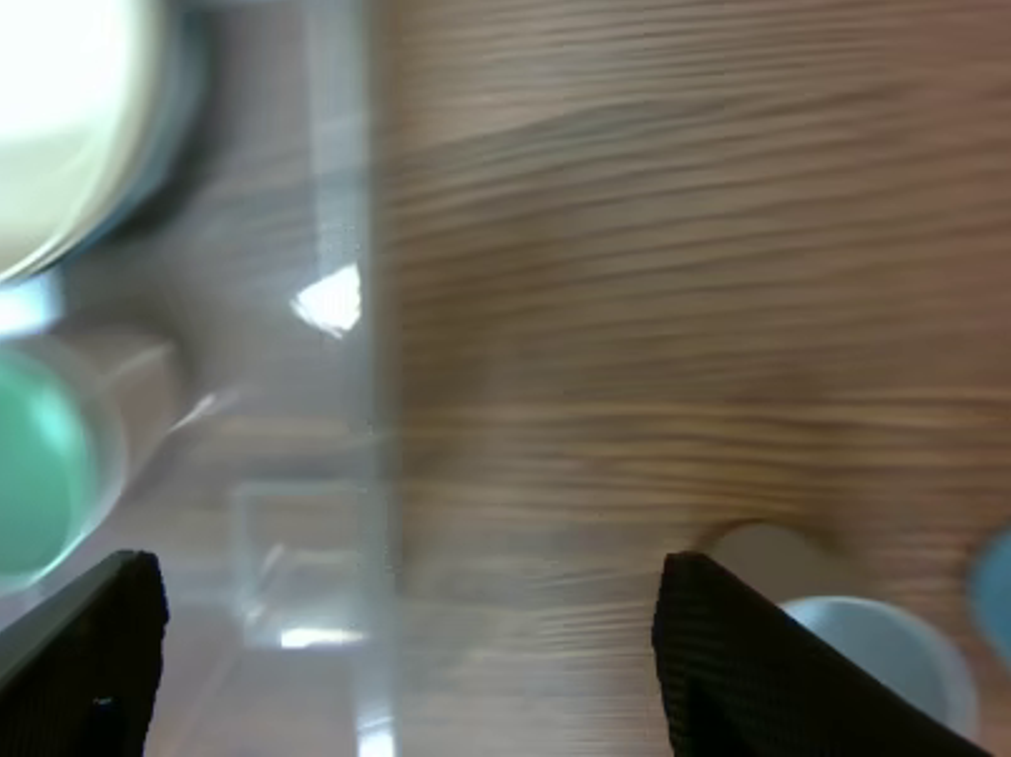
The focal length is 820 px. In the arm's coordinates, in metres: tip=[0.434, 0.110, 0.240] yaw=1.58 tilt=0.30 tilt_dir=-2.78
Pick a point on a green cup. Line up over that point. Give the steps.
Green cup: pixel (8, 428)
Spot straight below the gripper: (462, 301)
Offset right in the picture ≈ -0.141 m
Offset up in the picture ≈ -0.032 m
Picture right, in the arm's axes = (cos(yaw), sin(yaw)) = (cos(1.58), sin(1.58)) = (-0.009, 1.000)
Picture up, in the arm's axes = (-sin(yaw), cos(yaw)) = (-1.000, -0.009)
Move = offset right × picture right + offset up × picture up = -0.141 × (-0.009, 1.000) + (-0.032) × (-1.000, -0.009) = (0.033, -0.141) m
Goal = tip + move = (0.434, 0.110) + (0.033, -0.141) = (0.467, -0.031) m
Distance to move = √(0.033² + (-0.141)²) = 0.145 m
Lined up already (within 0.02 m)? 0.145 ≥ 0.02, so no
